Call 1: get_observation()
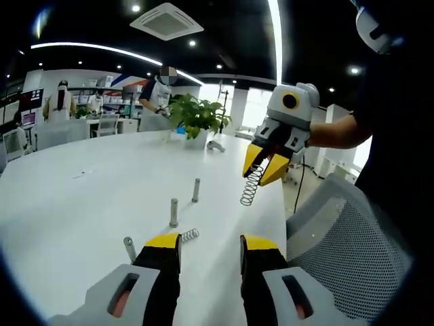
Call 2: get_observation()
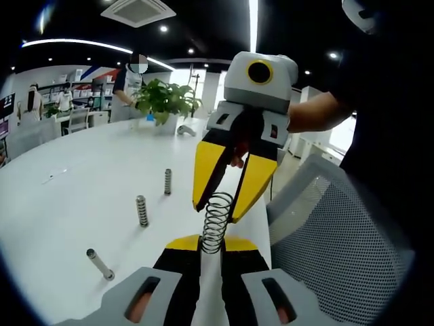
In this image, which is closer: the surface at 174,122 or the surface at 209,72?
Of the two, the surface at 174,122 and the surface at 209,72, the one nearest the camera is the surface at 174,122.

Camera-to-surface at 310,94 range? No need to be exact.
The range from the camera to the surface at 310,94 is 3485 mm.

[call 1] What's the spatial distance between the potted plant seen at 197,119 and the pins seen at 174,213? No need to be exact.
Straight-line distance, the potted plant seen at 197,119 to the pins seen at 174,213: 667 mm.

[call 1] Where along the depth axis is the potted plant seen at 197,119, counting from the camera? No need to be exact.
The potted plant seen at 197,119 is at a depth of 793 mm.

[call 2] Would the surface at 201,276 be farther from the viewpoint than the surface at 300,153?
No

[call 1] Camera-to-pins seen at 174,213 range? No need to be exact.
Judging by eye, the pins seen at 174,213 are 234 mm from the camera.

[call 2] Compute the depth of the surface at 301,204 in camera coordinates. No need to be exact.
Along the camera's viewing axis, the surface at 301,204 is 252 mm out.

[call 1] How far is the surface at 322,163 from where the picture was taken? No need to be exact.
Relative to the camera, the surface at 322,163 sits at a depth of 3494 mm.

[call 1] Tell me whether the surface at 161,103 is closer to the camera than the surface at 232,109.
Yes

